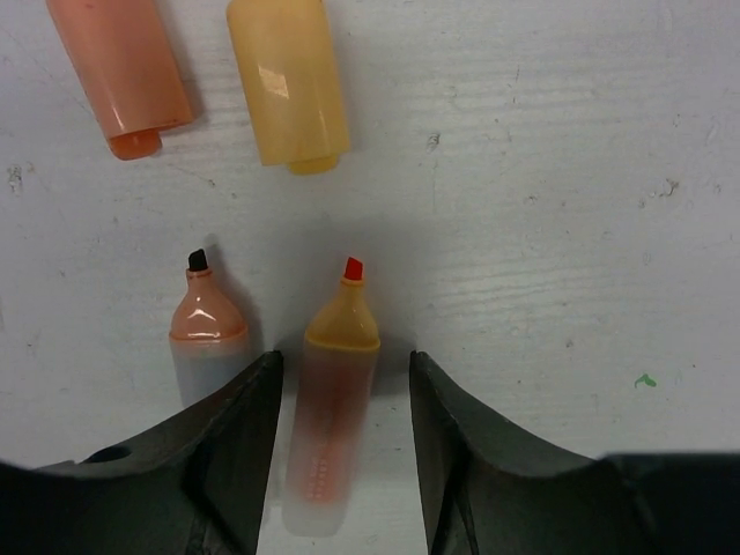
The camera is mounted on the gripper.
quick one: does the stubby translucent yellow cap @ (289, 81) move right or left to get to the stubby translucent orange cap @ (127, 75)? left
Would the fingertips move past the stubby translucent yellow cap @ (289, 81) with the gripper advancing 4 centimetres? Yes or no? yes
